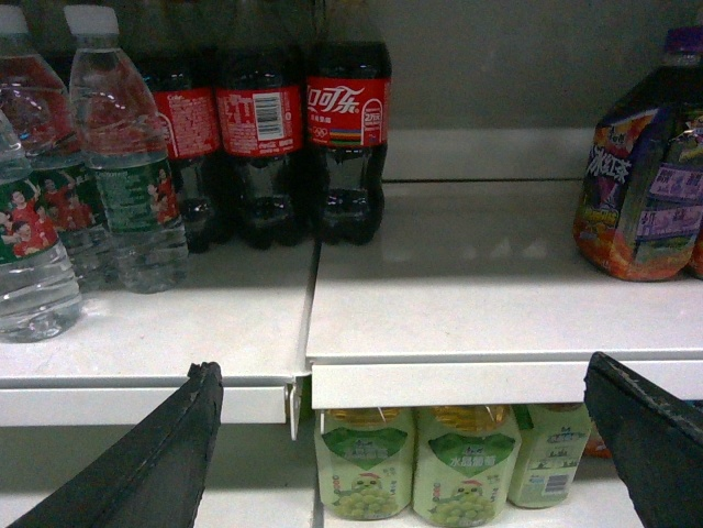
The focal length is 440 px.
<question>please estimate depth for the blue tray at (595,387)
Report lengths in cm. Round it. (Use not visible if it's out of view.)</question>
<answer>not visible</answer>
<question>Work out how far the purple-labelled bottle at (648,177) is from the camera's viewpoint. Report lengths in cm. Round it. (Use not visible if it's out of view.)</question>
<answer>35</answer>
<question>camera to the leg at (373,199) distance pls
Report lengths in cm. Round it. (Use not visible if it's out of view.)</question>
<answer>not visible</answer>
